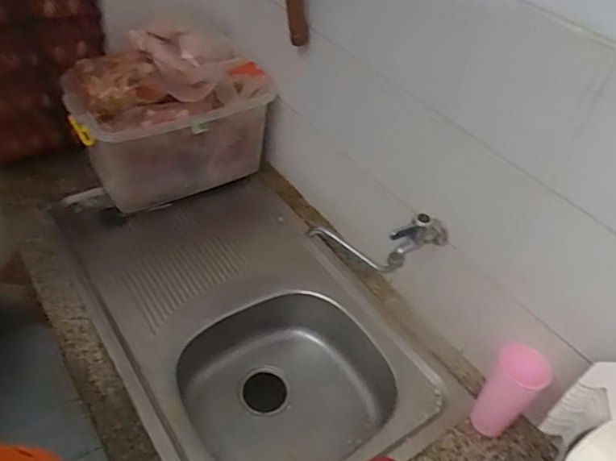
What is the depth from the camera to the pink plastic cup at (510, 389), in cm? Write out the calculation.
Edge pixels: (533, 347), (490, 437)
Real size parallel to the image plane ≈ 16.1 cm
Apparent size = √((533 − 490)² + (437 − 347)²) = 100 px
Focal length ≈ 530 px
Depth = focal length × real size ÷ apparent size = 530 × 16.1 ÷ 100 = 85.3 cm
